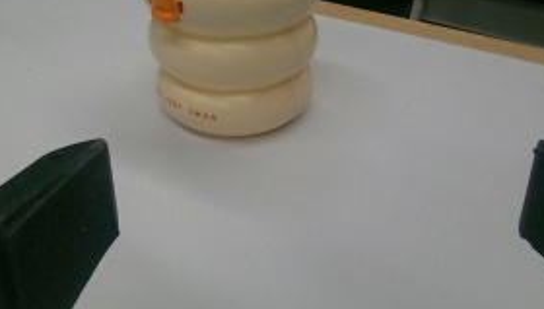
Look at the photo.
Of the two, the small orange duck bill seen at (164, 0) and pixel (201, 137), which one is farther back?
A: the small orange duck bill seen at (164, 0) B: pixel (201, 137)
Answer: B: pixel (201, 137)
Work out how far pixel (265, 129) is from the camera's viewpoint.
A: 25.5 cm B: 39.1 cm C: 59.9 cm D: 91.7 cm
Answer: A: 25.5 cm
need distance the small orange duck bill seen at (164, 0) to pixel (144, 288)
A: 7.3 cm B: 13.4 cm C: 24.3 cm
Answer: B: 13.4 cm
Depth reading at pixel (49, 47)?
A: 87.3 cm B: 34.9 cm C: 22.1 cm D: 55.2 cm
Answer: B: 34.9 cm
